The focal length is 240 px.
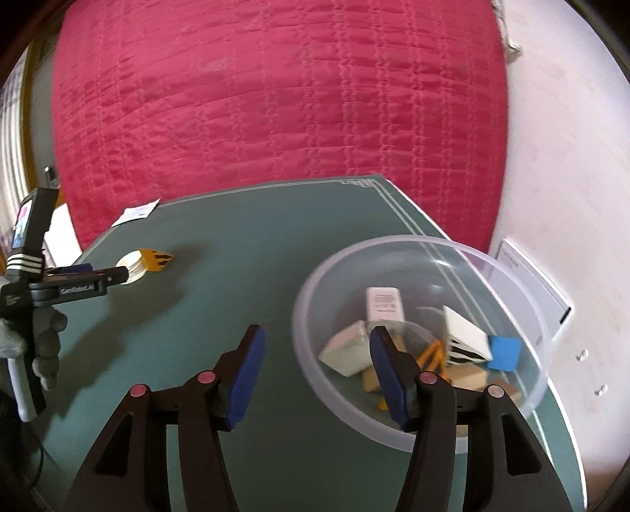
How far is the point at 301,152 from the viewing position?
60.1 centimetres

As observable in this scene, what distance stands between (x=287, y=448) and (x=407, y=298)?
17.5 centimetres

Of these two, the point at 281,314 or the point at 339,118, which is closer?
the point at 281,314

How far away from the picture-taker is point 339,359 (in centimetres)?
16.5

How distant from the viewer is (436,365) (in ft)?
0.460

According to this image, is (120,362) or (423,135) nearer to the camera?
(120,362)

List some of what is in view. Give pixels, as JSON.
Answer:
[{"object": "clear plastic bowl", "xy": [395, 432]}]

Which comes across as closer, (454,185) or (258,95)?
(258,95)

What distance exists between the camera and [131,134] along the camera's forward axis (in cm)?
50.1

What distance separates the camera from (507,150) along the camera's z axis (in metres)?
0.585

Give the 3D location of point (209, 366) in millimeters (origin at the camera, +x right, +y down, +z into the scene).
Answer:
(-91, 84, 183)

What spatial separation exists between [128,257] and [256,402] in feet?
1.033

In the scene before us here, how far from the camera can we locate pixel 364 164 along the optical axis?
625mm

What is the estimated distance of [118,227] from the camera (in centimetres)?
49.7

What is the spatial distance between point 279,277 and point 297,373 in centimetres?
12.7

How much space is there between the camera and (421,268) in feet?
0.862

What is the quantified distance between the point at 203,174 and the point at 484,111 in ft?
2.924

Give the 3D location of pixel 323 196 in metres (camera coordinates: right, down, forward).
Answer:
(0.015, -0.149, 0.489)
